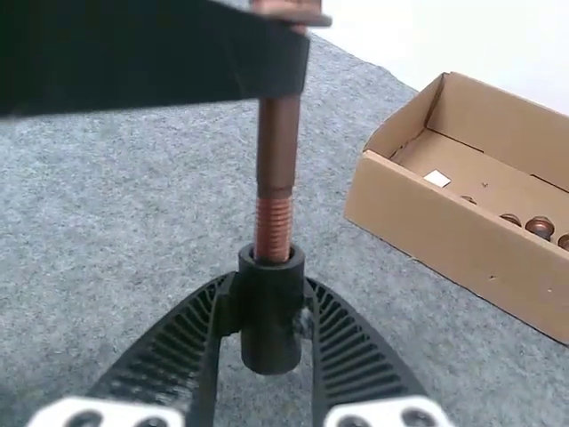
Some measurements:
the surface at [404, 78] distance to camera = 0.513 metres
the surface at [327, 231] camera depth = 0.319 metres
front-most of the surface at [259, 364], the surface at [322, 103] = the surface at [259, 364]
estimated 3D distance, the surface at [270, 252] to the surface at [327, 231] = 0.203 metres
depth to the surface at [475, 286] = 0.294 metres
